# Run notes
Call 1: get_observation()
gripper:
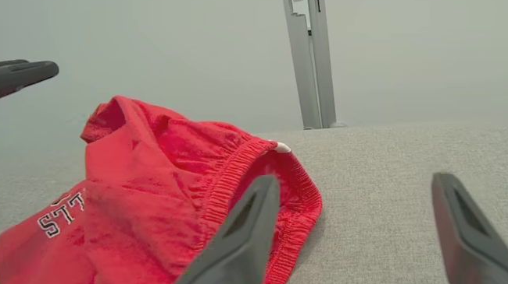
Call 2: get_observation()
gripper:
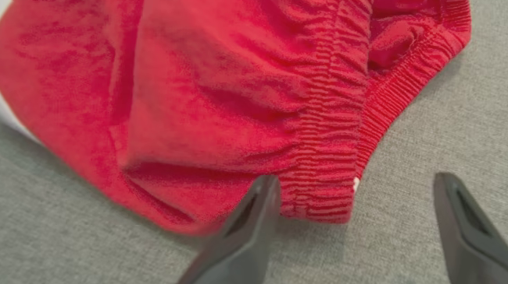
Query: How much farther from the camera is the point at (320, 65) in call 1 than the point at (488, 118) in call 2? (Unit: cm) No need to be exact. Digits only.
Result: 54
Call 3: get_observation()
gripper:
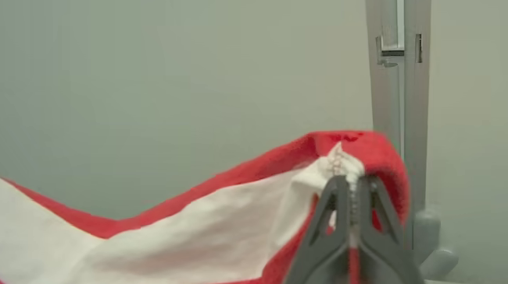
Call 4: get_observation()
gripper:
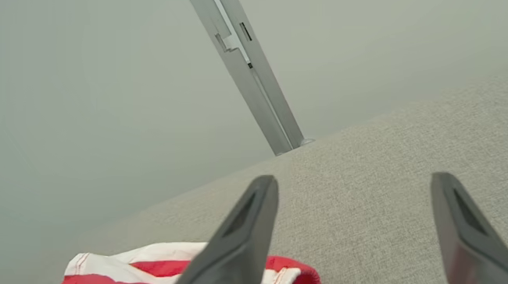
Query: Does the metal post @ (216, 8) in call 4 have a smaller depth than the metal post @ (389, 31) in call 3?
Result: no
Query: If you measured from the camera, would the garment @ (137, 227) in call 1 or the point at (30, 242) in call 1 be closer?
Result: garment @ (137, 227) in call 1
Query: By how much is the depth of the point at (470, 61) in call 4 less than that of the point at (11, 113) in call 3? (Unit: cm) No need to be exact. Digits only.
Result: 11
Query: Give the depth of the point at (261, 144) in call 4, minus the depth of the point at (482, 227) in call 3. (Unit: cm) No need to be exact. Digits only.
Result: 32
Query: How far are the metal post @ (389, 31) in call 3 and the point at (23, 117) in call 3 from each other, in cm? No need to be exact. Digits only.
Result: 63
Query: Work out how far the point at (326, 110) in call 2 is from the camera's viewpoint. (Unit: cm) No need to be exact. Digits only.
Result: 11
